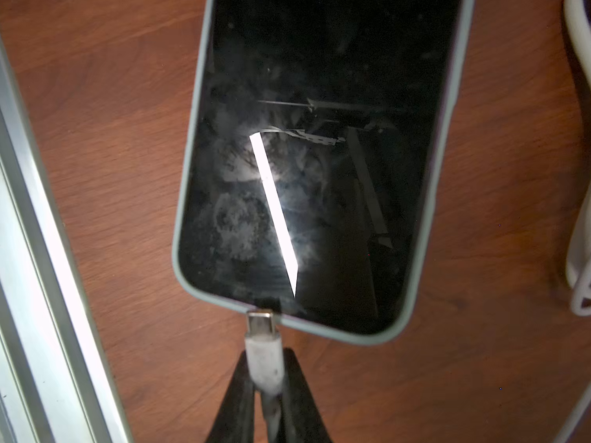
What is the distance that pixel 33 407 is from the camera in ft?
0.446

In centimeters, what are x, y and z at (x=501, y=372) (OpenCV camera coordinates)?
(12.4, 8.5, 17.4)

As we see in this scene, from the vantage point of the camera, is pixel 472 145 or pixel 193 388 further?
pixel 472 145

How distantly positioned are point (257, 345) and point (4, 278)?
0.158 m

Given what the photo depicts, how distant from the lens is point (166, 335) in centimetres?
14.4

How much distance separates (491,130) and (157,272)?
21.1cm

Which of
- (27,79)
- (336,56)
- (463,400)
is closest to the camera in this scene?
(336,56)

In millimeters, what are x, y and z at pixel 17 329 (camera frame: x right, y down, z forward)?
(-154, 56, 133)

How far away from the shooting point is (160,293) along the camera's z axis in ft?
0.470

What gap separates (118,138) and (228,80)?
71 mm

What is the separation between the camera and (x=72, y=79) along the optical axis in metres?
0.134

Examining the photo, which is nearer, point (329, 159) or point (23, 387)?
point (329, 159)

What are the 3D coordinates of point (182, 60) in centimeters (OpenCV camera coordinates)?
(-6.4, -8.4, 14.1)

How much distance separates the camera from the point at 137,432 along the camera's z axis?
5.67 inches

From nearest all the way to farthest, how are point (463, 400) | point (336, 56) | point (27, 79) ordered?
point (336, 56) → point (27, 79) → point (463, 400)

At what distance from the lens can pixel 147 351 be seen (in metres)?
0.143

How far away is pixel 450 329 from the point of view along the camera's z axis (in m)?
0.169

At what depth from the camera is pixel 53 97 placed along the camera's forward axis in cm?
13.3

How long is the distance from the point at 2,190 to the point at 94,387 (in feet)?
0.370

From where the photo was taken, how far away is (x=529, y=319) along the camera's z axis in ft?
0.578

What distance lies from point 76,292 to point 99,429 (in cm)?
7.4

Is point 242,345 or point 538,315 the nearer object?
point 242,345

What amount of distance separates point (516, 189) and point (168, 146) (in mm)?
208
